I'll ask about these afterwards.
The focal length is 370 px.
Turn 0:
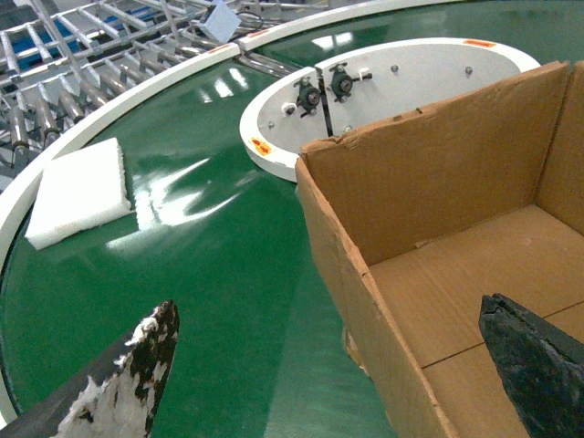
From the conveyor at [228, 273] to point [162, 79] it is 941 mm.
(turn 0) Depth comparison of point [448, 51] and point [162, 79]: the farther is point [162, 79].
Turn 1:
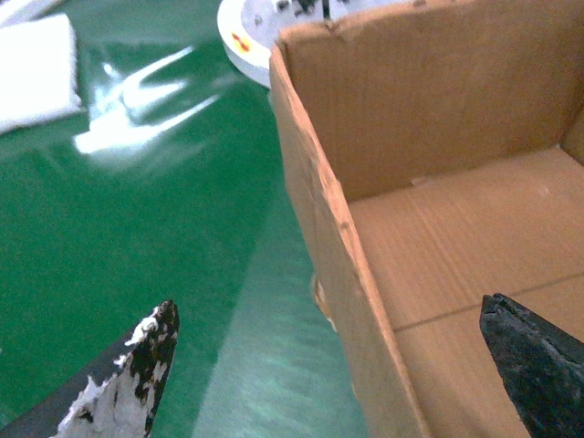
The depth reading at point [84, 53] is 703 mm.
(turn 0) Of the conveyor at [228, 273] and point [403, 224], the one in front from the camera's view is point [403, 224].
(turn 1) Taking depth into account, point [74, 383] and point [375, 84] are 282 mm apart.
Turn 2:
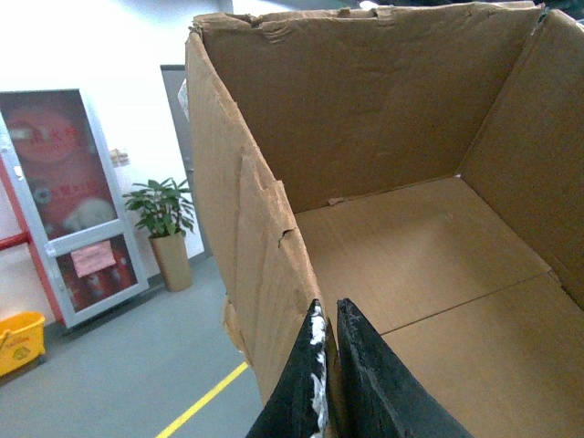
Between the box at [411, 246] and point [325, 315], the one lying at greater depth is the box at [411, 246].
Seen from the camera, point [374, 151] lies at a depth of 355 mm.
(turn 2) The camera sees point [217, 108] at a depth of 171 mm.
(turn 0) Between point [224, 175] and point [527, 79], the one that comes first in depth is point [527, 79].
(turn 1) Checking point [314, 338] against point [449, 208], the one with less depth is point [314, 338].
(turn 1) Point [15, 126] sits 573 mm from the camera.
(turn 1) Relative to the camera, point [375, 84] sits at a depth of 290 mm.
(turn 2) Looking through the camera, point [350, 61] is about 271 mm away.
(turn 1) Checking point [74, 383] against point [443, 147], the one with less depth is point [74, 383].
